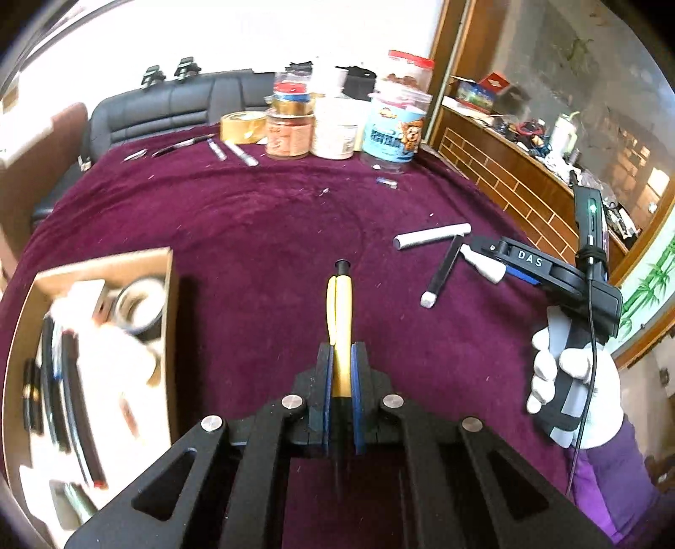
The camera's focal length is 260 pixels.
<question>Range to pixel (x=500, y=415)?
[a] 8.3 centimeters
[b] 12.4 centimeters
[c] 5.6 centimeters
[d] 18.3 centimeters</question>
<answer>[d]</answer>
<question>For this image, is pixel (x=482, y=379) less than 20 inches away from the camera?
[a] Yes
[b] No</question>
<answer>[a]</answer>
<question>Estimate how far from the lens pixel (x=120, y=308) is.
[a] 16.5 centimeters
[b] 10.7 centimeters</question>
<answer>[a]</answer>
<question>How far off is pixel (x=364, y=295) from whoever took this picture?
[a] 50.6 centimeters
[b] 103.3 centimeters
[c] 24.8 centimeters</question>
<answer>[c]</answer>
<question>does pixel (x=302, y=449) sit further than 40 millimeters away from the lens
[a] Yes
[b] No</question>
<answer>[a]</answer>
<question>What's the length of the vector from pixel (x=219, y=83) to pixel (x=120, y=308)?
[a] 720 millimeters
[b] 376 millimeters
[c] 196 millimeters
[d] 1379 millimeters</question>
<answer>[d]</answer>
